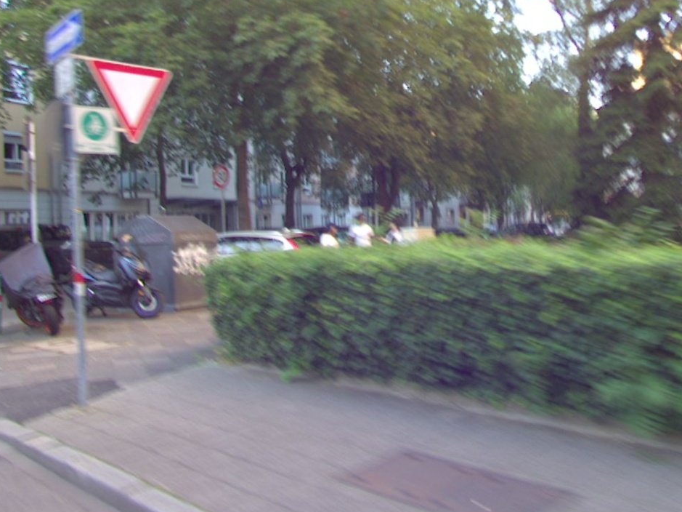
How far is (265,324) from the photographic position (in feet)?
24.9

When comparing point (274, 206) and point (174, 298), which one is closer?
point (174, 298)

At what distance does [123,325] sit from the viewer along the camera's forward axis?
474 inches

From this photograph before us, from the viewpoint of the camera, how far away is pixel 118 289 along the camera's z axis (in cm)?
1287

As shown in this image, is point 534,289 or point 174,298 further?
point 174,298

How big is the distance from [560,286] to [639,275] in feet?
1.85

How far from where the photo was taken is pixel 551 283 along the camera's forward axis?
5001 millimetres

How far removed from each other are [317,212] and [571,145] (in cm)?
3052

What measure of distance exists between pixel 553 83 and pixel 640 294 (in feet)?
63.9

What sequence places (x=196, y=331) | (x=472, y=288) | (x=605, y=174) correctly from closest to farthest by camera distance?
1. (x=472, y=288)
2. (x=196, y=331)
3. (x=605, y=174)

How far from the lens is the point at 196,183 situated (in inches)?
1621

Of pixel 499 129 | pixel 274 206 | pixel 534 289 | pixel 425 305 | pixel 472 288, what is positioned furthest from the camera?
pixel 274 206

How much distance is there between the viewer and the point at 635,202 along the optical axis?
21507 mm

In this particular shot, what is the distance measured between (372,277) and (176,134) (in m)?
9.21

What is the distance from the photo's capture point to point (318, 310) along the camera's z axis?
684 centimetres

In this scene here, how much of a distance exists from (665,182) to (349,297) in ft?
57.4

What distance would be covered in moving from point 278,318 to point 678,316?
13.2ft

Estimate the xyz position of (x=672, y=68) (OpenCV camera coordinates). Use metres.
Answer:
(9.72, -5.33, 20.54)

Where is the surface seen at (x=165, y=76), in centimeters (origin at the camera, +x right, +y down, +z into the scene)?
(-173, -173, 722)

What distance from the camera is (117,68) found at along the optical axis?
6.89 metres

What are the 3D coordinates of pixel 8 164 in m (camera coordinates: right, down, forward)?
(-13.59, -3.64, 30.46)

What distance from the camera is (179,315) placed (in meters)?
13.5

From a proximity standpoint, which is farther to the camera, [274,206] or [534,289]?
[274,206]
